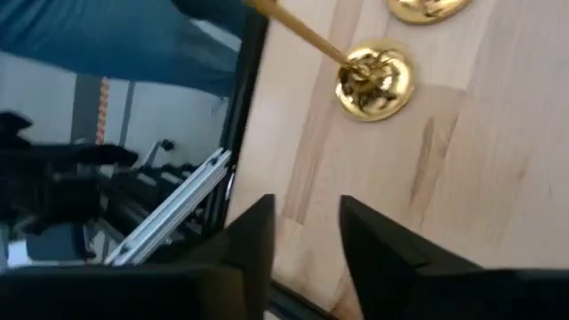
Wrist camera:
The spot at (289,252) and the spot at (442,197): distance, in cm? 14.2 cm or so.
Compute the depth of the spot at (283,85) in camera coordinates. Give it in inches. Looks like 11.0 in.
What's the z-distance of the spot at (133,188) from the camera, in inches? It's roughly 16.8 in from the lens.
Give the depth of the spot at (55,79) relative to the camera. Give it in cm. The camera is 204.5 cm from the spot at (55,79).
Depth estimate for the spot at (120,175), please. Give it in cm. 45.1 cm or so.
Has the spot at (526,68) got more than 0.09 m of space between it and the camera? Yes
